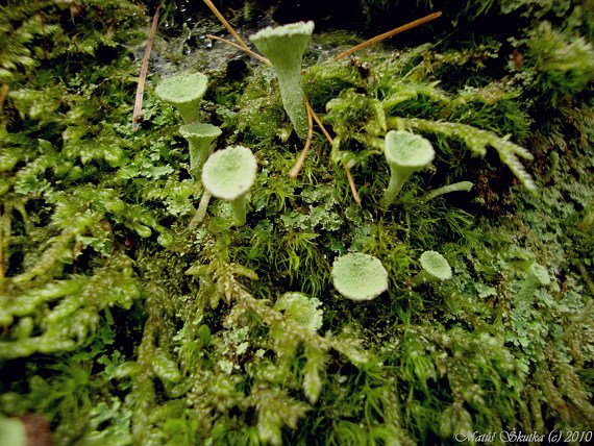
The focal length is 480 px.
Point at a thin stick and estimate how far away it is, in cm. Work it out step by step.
Location: (144, 74)
Edge pixels: (133, 130), (158, 5)
Apparent size = √((158 - 133)² + (130 - 5)²) = 127 px
True size ≈ 1.7 cm
Depth = focal length · true size / apparent size = 480 · 1.7 / 127 = 6.4 cm
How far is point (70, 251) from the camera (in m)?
0.053
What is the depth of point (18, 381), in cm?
4.6
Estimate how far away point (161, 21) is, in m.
0.070
